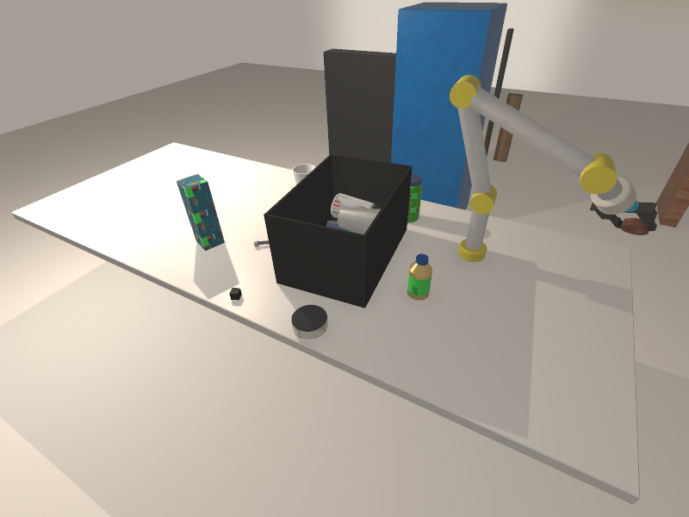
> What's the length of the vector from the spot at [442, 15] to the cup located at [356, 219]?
roughly 124.0 cm
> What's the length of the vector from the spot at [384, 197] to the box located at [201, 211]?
roughly 55.0 cm
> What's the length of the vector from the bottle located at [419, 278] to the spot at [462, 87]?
roughly 44.4 cm
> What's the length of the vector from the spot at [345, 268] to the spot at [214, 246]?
roughly 49.9 cm
